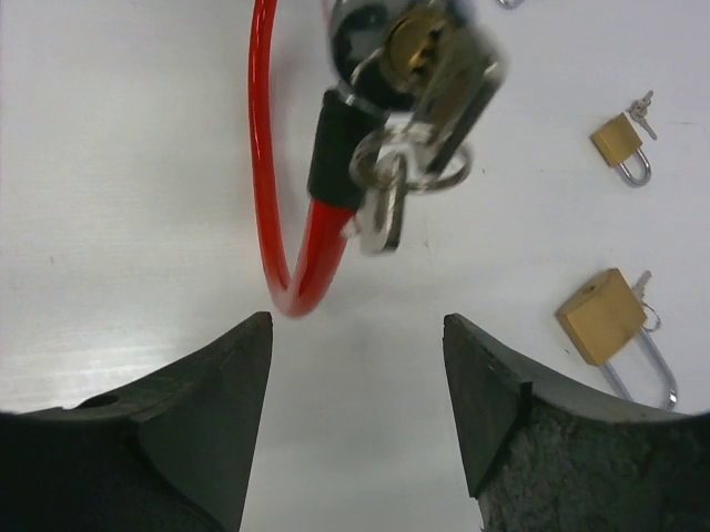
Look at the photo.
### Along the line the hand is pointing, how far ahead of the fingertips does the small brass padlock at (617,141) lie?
8.4 inches in the pointing direction.

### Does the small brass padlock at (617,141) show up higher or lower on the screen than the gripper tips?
The small brass padlock at (617,141) is higher in the photo.

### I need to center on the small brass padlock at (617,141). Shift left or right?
Going by the photo, right.

